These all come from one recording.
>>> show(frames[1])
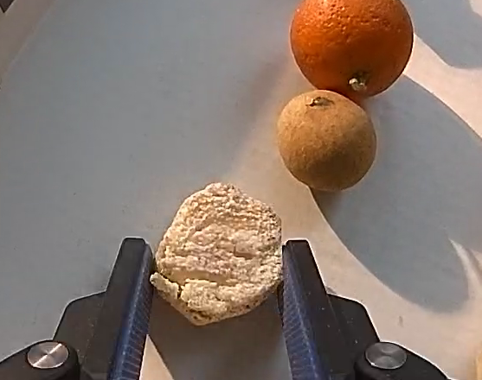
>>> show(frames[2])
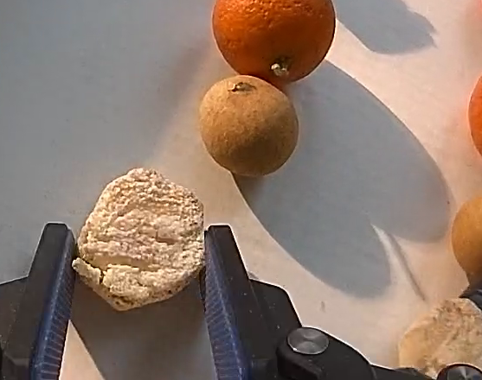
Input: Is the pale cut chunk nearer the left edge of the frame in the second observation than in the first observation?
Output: Yes
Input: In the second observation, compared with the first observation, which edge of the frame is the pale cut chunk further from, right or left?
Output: Right
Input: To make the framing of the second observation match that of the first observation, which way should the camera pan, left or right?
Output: Left
